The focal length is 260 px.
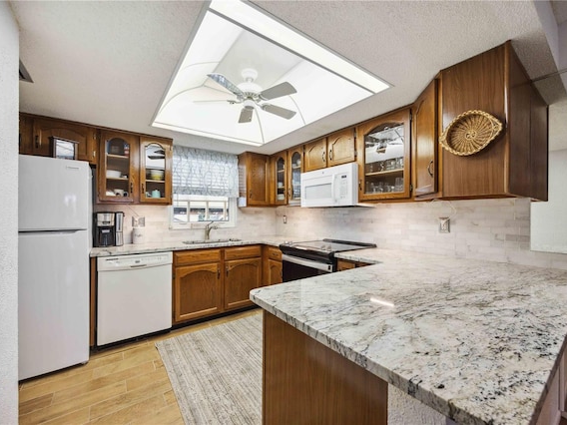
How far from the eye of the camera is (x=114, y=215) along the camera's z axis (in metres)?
2.81

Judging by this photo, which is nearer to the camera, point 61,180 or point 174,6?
point 174,6

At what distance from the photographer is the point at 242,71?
2.11 m

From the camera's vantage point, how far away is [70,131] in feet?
8.29

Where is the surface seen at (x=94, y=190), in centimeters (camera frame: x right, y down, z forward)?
(-193, -23, 273)

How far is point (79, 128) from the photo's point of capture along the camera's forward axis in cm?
257

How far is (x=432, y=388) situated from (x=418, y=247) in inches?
83.2

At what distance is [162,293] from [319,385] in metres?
2.23

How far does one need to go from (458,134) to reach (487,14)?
583 millimetres

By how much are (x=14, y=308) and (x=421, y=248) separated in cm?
275

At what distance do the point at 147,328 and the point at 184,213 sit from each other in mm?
1475

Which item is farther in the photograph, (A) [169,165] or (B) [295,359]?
(A) [169,165]

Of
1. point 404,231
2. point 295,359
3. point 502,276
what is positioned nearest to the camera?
point 295,359

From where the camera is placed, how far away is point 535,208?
66.0 inches

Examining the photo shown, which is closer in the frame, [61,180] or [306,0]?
[306,0]

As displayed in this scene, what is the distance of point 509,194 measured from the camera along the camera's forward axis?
137cm

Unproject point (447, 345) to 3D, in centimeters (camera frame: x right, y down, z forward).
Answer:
(42, 34, 65)

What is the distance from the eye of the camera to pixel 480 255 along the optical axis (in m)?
1.96

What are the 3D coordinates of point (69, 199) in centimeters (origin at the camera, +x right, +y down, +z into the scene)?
(-167, -11, 210)

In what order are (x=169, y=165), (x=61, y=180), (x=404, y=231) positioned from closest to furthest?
(x=61, y=180) < (x=404, y=231) < (x=169, y=165)

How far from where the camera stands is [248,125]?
3.13m

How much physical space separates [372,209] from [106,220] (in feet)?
9.21

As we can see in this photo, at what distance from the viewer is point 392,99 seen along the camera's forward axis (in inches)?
79.7
